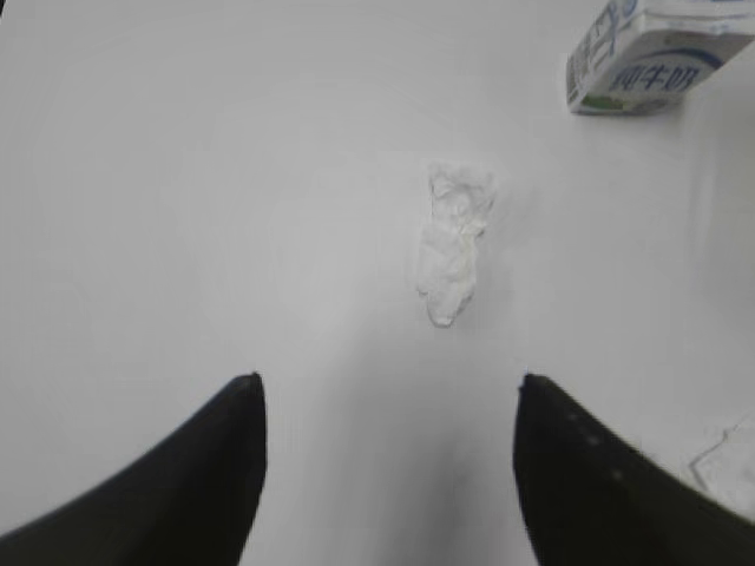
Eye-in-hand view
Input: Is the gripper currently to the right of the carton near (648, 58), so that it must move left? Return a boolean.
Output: False
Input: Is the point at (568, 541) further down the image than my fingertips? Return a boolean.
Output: True.
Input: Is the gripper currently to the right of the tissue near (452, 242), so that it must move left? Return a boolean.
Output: False
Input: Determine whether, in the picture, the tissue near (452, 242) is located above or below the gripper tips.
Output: Above.
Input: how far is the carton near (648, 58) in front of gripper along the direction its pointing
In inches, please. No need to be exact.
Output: Around 9 in.
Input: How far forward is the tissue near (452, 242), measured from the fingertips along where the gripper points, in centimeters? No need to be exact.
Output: Around 23 cm.
